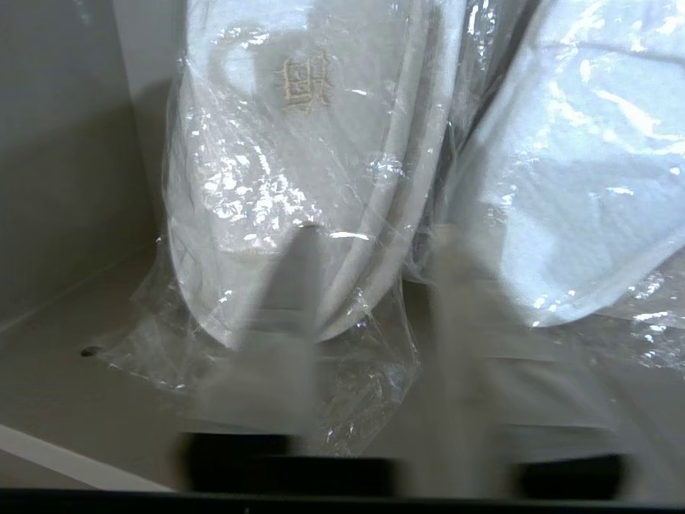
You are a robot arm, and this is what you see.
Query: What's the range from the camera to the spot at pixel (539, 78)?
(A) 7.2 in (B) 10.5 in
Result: (A) 7.2 in
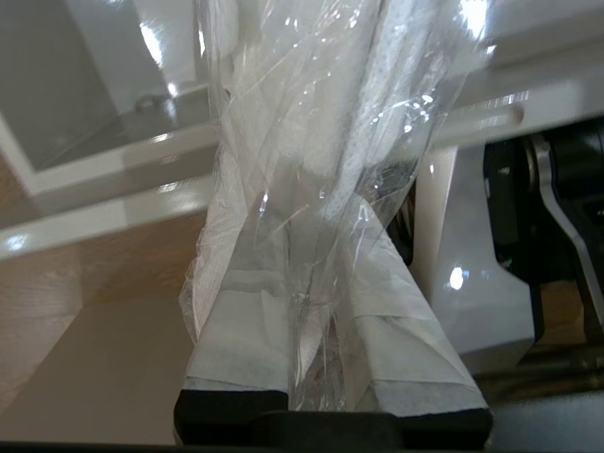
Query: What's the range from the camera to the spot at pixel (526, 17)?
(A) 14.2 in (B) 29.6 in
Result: (A) 14.2 in
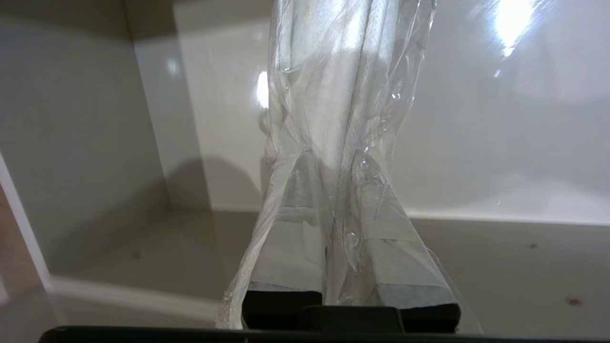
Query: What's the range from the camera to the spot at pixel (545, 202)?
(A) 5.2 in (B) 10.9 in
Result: (B) 10.9 in
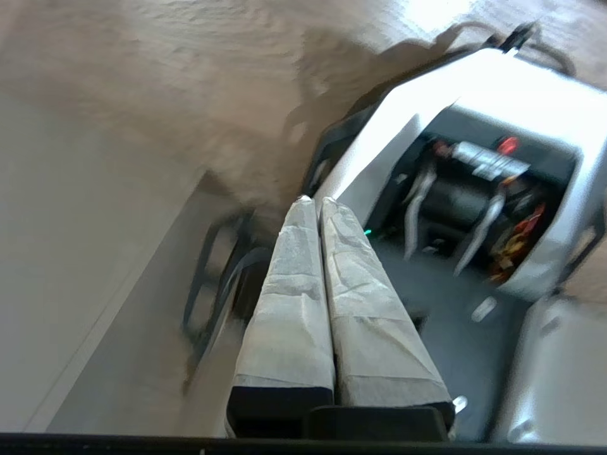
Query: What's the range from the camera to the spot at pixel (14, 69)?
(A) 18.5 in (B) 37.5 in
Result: (B) 37.5 in
